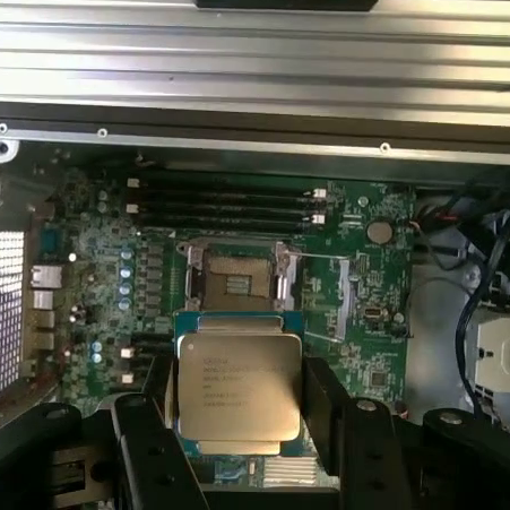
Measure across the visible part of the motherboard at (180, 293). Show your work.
Physical span: about 30.1 cm
Edge pixels: (31, 286), (405, 305)
Span in pixels = sqrt((405 - 31)^2 + (305 - 286)^2) = 374 px
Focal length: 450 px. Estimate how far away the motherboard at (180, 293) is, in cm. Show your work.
Depth = focal length * physical span / span in pixels = 450 * 30.1 / 374 = 36.2 cm
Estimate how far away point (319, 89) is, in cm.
38.5
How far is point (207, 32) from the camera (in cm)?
38.7
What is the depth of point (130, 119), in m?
0.22
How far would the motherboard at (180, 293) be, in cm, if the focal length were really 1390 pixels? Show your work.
Depth = focal length * physical span / span in pixels = 1390 * 30.1 / 374 = 111.9 cm
